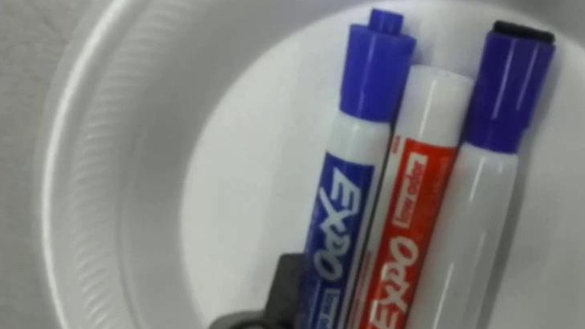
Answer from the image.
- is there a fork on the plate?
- no, there's no fork
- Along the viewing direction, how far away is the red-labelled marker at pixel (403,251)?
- It's roughly 16.4 centimeters from the lens.
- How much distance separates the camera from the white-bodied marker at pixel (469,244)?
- 16.2 centimeters from the camera.
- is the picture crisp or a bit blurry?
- a bit blurry
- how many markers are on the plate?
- three
